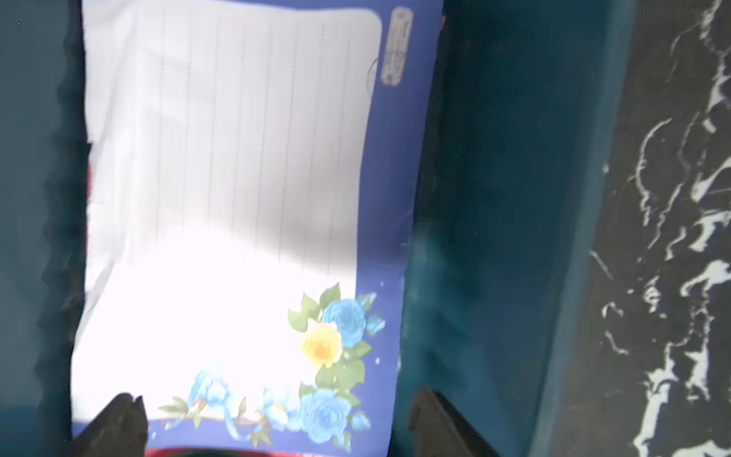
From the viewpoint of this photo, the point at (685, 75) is 0.180 meters away.
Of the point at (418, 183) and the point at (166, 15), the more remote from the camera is the point at (418, 183).
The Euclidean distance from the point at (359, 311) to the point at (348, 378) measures 0.025 meters.
